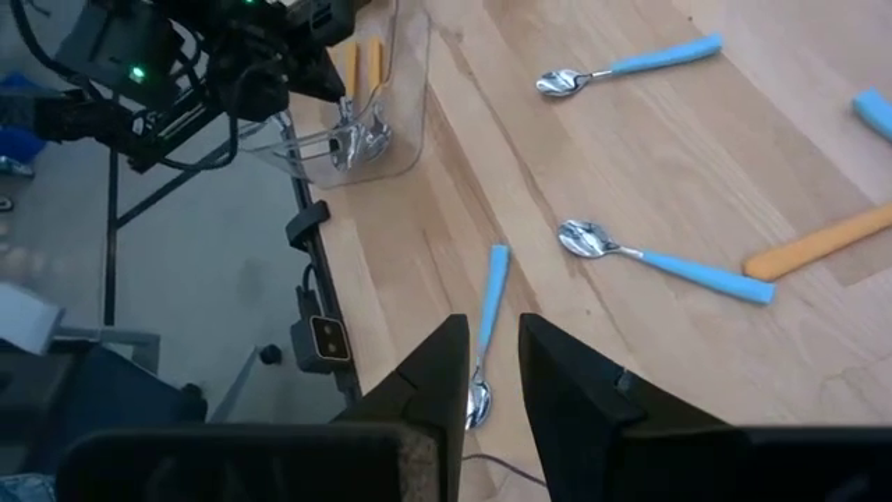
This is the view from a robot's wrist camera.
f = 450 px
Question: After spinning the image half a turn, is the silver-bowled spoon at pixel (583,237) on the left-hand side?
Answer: yes

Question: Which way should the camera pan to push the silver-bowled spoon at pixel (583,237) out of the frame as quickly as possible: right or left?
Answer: left

